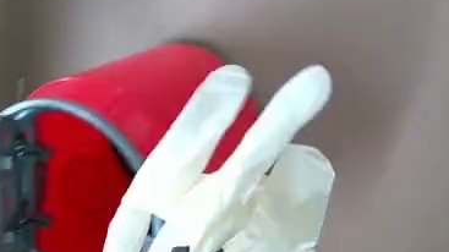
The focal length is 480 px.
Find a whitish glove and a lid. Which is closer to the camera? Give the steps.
Whitish glove: at (242, 209), depth ≈ 15.2 cm
Lid: at (22, 149), depth ≈ 35.3 cm
Depths: 15.2 < 35.3
Closer to the camera: whitish glove
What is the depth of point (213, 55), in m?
0.472
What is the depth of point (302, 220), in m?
0.158
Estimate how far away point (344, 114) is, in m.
0.457
